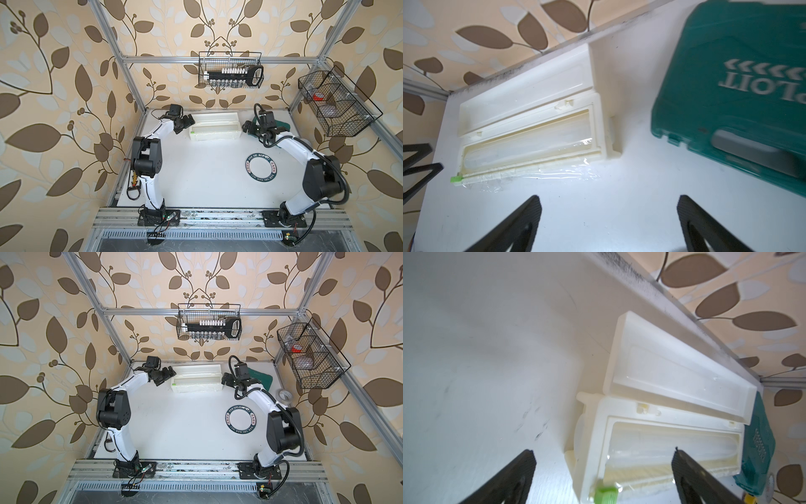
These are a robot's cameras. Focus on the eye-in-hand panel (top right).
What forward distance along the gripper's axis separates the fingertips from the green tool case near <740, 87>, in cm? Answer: 9.9 cm
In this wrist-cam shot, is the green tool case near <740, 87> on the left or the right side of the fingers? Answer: right
